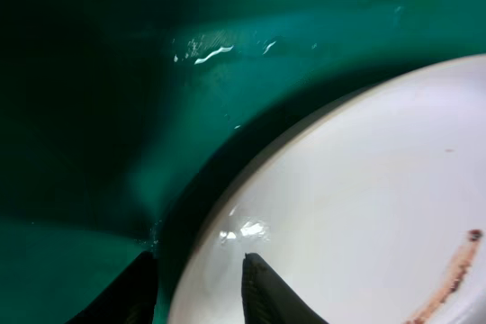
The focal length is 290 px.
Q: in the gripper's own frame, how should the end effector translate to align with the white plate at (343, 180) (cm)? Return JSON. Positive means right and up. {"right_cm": 5.2, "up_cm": 2.0}
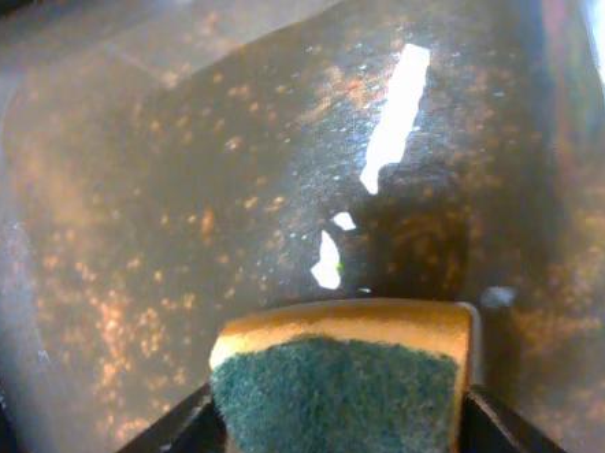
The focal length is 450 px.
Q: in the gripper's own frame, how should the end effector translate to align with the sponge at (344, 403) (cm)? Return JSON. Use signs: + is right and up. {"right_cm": 0.1, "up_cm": 0.8}
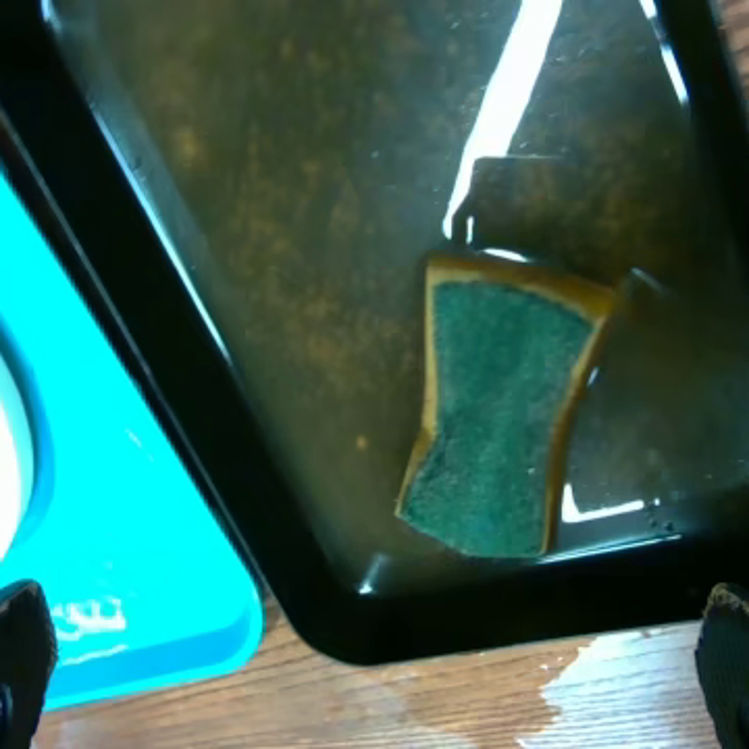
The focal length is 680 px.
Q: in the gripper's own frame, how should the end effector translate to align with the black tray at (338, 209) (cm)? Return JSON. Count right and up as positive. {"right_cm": -1.2, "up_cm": 2.7}
